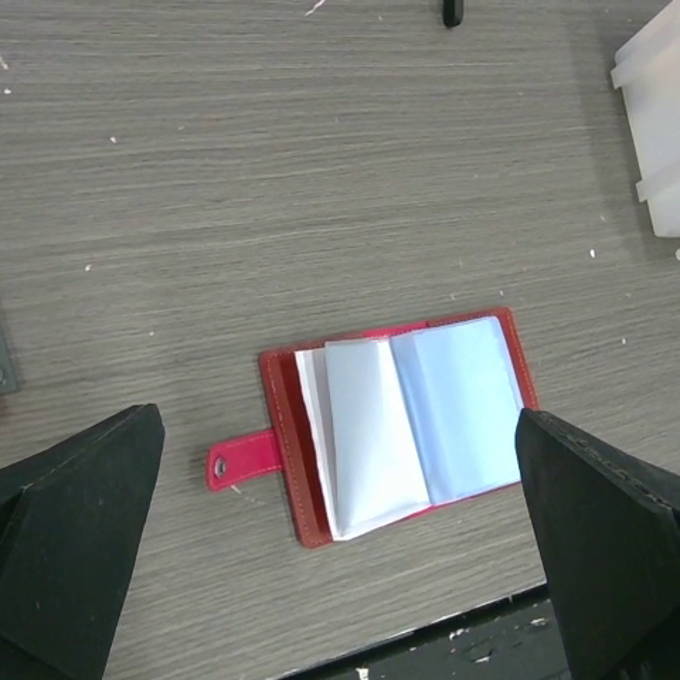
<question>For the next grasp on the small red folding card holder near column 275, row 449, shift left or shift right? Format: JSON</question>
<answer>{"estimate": "left"}</answer>
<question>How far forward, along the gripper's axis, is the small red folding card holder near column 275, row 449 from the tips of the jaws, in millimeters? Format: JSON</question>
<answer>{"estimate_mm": 79}</answer>
